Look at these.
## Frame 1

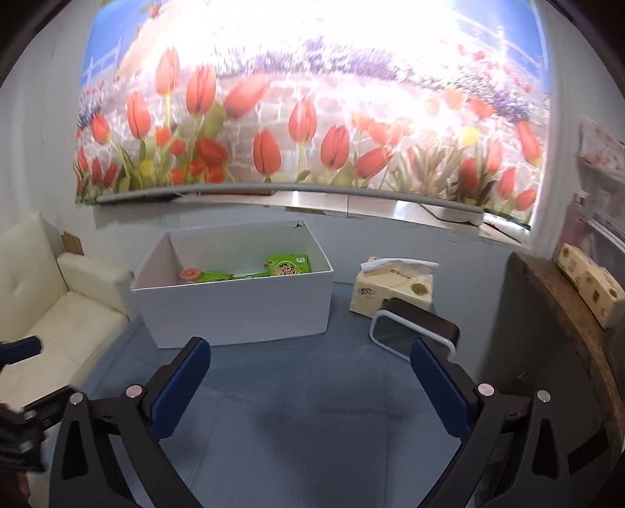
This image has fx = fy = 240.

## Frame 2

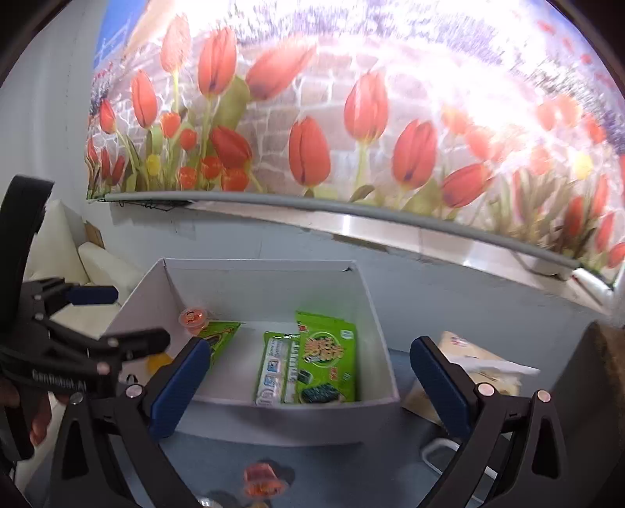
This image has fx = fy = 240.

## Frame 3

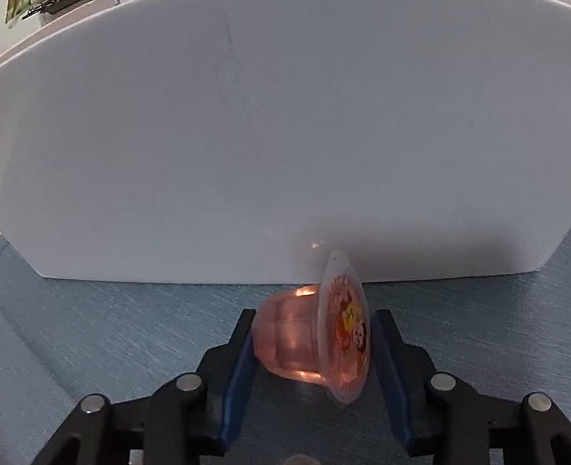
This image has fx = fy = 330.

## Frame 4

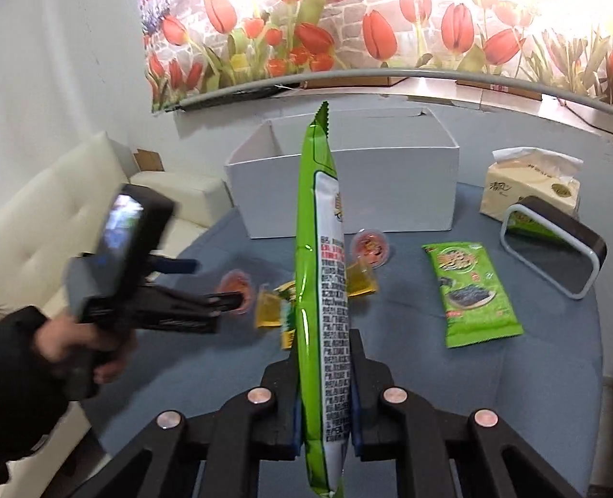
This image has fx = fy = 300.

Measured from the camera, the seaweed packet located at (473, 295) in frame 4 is 258 mm away.
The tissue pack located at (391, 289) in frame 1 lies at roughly 371 mm from the camera.
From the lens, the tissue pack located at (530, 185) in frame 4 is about 288 mm away.
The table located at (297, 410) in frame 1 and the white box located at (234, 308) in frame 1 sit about 159 mm from each other.
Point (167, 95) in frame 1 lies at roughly 379 mm from the camera.
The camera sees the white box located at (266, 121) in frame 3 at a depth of 80 mm.
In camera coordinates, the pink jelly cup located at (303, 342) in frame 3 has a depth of 93 mm.
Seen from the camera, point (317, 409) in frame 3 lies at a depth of 109 mm.
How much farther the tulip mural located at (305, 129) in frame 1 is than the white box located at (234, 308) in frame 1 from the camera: 113 mm.
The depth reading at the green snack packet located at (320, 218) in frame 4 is 91 mm.
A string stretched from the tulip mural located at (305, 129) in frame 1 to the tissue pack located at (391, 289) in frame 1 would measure 350 mm.
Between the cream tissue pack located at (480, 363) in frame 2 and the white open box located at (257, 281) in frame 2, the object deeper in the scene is the white open box.
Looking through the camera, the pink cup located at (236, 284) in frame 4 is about 323 mm away.
